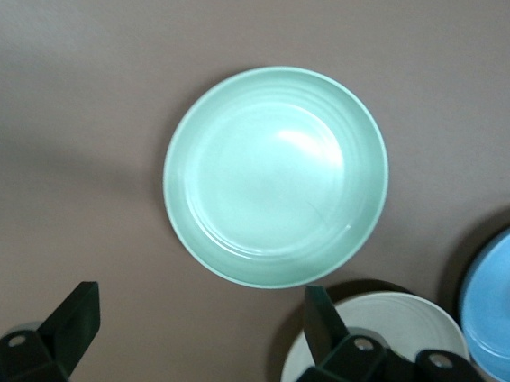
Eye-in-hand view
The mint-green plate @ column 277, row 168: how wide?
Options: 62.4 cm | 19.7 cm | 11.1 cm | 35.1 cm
19.7 cm
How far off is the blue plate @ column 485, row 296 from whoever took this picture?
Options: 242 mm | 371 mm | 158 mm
371 mm
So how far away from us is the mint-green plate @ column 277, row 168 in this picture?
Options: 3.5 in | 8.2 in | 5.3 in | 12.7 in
12.7 in
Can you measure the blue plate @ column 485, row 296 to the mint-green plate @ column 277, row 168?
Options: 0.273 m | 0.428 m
0.273 m
